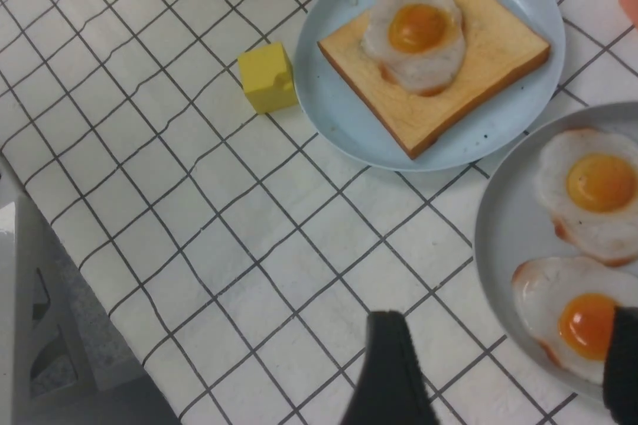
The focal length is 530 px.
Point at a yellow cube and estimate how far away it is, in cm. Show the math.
Pixel: (262, 62)
Endpoints: (258, 48), (277, 108)
Span in pixels = sqrt((277 - 258)^2 + (108 - 48)^2) = 63 px
Physical span: about 4.6 cm
Distance = focal length * physical span / span in pixels = 530 * 4.6 / 63 = 38.7 cm
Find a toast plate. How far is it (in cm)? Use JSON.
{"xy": [346, 123], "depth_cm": 39.9}
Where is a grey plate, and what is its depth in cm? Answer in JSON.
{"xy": [514, 236], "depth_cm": 34.3}
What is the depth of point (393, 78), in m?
0.377
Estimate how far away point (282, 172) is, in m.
0.400
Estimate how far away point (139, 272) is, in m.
0.408
